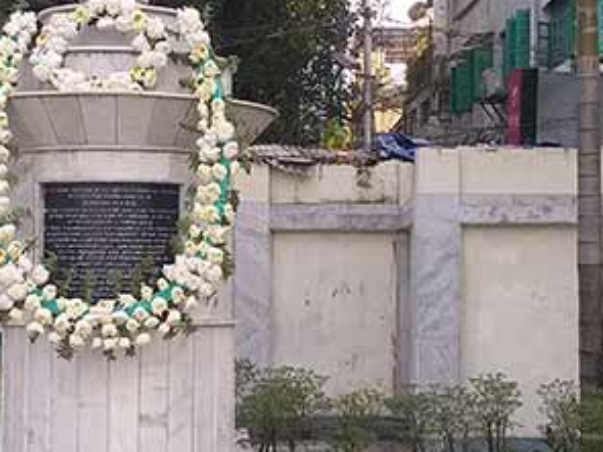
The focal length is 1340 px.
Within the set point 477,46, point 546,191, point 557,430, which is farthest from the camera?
point 477,46

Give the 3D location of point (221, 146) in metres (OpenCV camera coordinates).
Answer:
(-0.41, -0.41, 6.90)

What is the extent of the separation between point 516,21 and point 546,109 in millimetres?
4141

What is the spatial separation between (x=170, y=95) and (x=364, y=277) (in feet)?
23.6

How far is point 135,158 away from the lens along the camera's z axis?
692cm

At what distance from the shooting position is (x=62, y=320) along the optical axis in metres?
6.63

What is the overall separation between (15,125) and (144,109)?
0.71 metres

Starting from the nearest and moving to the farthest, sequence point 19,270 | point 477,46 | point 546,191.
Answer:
1. point 19,270
2. point 546,191
3. point 477,46

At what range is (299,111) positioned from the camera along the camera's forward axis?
22.4 meters

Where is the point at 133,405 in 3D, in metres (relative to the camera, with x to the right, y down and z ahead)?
(-0.86, 0.92, 6.86)

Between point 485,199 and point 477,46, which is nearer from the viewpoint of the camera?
point 485,199

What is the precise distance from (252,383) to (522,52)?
10607 mm

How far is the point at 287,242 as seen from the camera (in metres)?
13.7

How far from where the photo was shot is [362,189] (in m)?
13.7

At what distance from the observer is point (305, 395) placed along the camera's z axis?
10.5m

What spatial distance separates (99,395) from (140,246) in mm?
789

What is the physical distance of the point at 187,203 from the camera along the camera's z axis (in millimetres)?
7039

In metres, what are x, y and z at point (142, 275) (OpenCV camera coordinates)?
(-0.81, 0.25, 6.82)

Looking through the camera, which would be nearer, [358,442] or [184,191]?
[184,191]

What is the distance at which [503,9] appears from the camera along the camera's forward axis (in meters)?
22.4

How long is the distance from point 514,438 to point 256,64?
356 inches

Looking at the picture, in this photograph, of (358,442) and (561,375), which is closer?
(358,442)

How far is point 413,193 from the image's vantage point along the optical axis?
13113 millimetres
